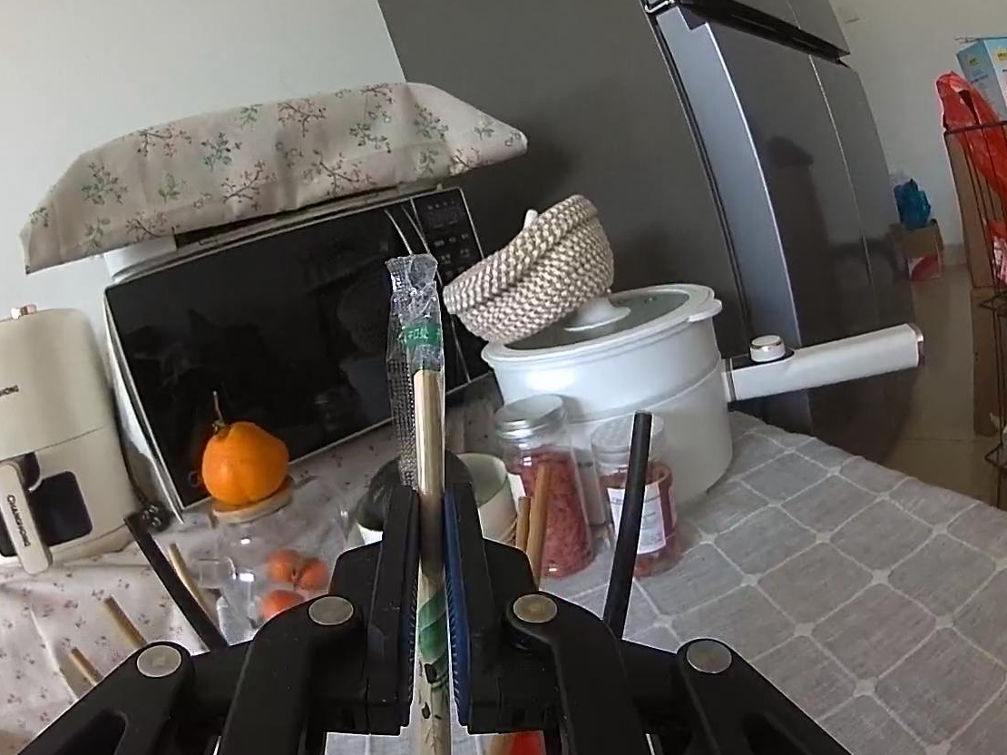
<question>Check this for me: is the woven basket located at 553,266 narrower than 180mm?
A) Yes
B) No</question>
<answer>A</answer>
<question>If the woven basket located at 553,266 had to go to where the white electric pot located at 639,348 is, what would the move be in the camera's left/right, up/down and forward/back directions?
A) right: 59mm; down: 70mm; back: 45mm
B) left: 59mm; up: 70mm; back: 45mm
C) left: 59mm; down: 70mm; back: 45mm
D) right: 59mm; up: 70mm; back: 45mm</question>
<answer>A</answer>
